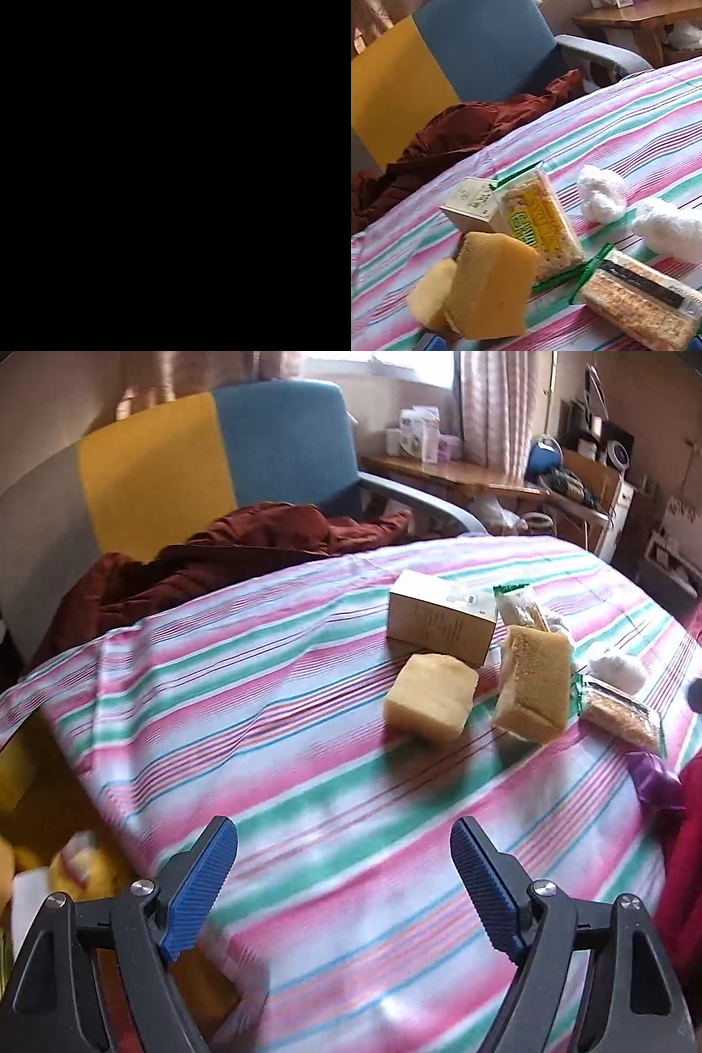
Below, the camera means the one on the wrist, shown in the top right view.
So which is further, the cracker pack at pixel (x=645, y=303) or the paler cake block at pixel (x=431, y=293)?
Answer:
the paler cake block
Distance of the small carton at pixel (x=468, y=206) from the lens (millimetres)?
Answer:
303 millimetres from the camera.
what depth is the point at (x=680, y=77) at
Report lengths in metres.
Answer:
Estimated at 0.429 metres.
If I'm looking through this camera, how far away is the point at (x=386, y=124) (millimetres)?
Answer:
It's 946 millimetres away.
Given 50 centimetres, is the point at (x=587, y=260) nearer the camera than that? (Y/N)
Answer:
Y
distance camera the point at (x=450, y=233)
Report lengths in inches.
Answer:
Close to 14.4 inches.
